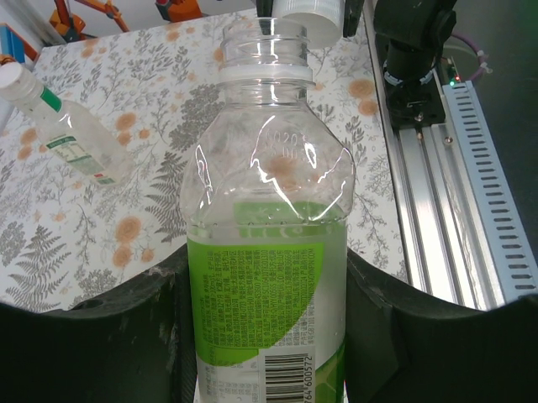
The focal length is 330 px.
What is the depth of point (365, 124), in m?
0.47
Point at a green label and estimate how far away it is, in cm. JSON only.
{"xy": [253, 290], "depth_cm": 9.4}
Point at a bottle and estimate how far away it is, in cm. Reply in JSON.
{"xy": [266, 196], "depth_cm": 9.2}
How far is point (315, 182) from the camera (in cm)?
9.6
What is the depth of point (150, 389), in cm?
7.9
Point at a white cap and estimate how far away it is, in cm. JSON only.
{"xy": [18, 81], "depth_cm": 35.0}
